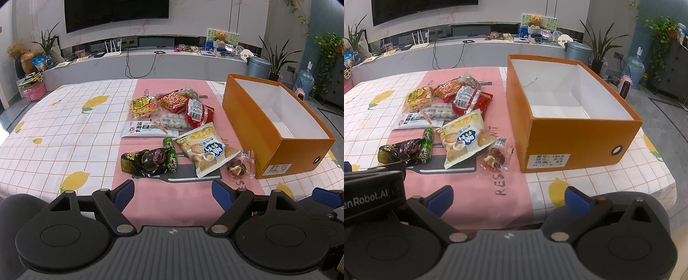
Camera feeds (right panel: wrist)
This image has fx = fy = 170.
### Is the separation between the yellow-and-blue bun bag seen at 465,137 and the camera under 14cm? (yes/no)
no

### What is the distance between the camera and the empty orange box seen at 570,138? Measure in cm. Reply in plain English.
Around 25.8cm.

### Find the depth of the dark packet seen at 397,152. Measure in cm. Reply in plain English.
Maybe 28.2cm.

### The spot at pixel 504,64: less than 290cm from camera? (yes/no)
yes

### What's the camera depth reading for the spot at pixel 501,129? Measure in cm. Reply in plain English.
It's roughly 38.9cm from the lens.

